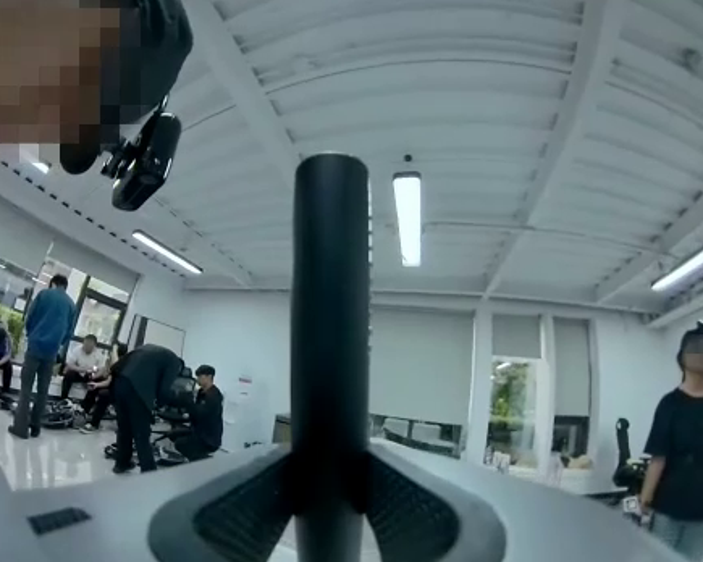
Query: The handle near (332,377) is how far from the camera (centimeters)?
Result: 7.3 centimeters
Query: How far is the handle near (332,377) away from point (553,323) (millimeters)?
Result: 4061 millimeters
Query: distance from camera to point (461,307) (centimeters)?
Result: 326.8 centimeters
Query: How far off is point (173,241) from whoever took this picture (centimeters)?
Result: 307.3 centimeters
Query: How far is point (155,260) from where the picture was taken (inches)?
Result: 148.1 inches
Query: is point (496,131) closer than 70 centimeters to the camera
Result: nope
